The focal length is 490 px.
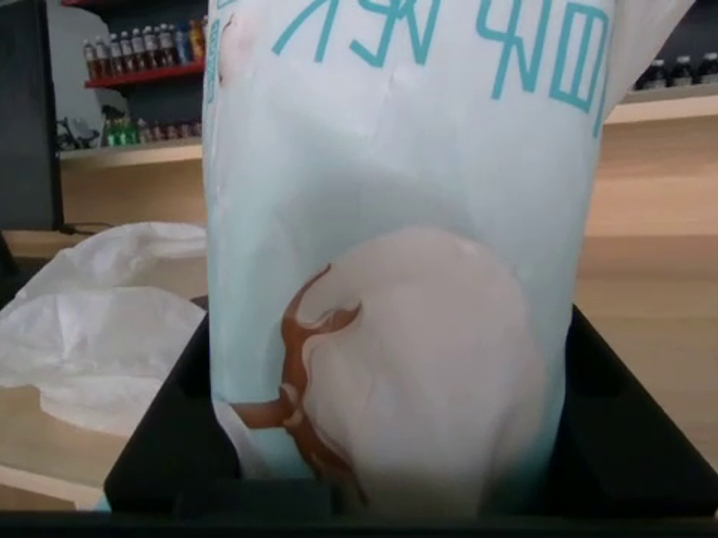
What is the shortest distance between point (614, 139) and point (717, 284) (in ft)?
0.650

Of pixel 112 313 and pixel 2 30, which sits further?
pixel 2 30

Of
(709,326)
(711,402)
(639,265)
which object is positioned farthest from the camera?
(639,265)

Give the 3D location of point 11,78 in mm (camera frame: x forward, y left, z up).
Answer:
(638, 463, 254)

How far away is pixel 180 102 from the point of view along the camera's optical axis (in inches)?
92.86

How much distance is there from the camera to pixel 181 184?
0.821m

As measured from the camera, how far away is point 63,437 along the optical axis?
392mm

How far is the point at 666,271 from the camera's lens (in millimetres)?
544

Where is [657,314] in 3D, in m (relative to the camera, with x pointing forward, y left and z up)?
(0.467, -0.284, -0.043)

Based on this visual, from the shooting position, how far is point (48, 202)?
24.57 inches

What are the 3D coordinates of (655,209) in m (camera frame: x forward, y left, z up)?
(0.601, -0.364, 0.072)

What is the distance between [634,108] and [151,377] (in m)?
0.500

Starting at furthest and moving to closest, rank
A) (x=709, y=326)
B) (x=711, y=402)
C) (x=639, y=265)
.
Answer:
(x=639, y=265) → (x=709, y=326) → (x=711, y=402)

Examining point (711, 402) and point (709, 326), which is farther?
point (709, 326)

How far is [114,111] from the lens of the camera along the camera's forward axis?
7.998 feet

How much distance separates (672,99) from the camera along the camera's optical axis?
0.466m

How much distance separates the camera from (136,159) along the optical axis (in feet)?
2.333

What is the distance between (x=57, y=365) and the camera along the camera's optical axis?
351mm

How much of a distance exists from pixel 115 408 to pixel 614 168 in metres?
0.593

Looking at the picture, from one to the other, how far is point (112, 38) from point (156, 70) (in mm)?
263

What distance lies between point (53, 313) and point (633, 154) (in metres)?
0.624

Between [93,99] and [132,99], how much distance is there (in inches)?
8.04

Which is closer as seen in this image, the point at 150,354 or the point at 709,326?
the point at 150,354
